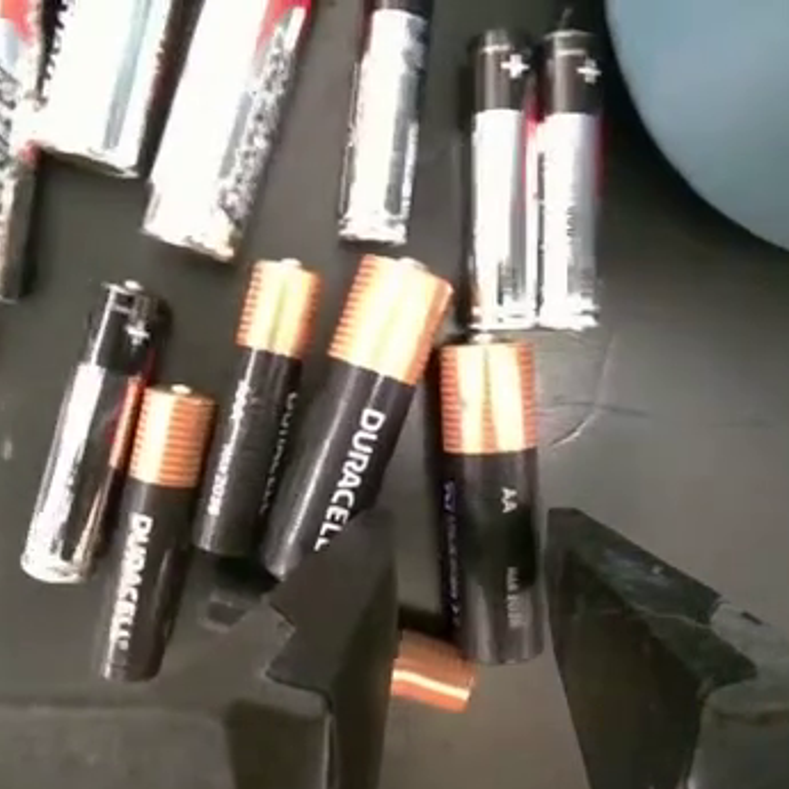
> vector from the fingertips to the black-and-copper Duracell battery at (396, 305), camera axes (x right, y down, z forward), in centimeters?
[-1.0, -3.4, -0.5]
